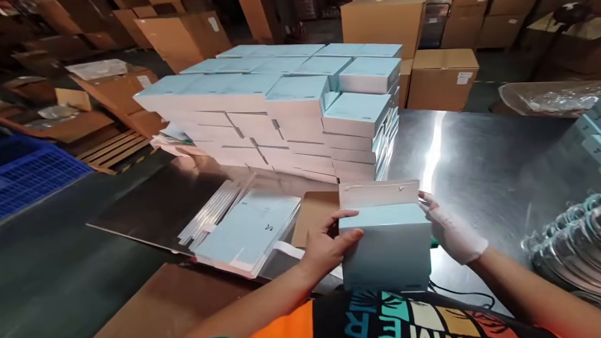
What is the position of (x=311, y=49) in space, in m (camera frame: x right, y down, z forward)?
(0.045, -0.590, 0.852)

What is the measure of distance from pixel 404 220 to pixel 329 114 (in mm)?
394

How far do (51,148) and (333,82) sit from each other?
279.1cm

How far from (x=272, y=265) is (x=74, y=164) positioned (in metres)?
2.789

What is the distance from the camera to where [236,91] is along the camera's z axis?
0.644 metres

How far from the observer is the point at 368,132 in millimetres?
560

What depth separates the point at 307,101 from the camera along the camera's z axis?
542 mm

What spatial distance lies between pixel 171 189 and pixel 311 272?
1301 mm

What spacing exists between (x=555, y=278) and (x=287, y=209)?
739 millimetres

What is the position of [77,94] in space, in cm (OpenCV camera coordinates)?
(-221.1, -101.2, 273.4)

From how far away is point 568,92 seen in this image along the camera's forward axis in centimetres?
133.4

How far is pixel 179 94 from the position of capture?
697mm

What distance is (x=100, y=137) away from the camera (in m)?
3.135

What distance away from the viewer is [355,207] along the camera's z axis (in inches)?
15.47

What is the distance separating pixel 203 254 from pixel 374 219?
624 mm

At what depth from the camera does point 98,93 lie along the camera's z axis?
234.4 centimetres

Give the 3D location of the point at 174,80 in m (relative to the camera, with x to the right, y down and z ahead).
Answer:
(-0.398, -0.387, 0.826)

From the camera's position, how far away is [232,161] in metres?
1.080

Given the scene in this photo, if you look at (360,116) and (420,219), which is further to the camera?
(360,116)
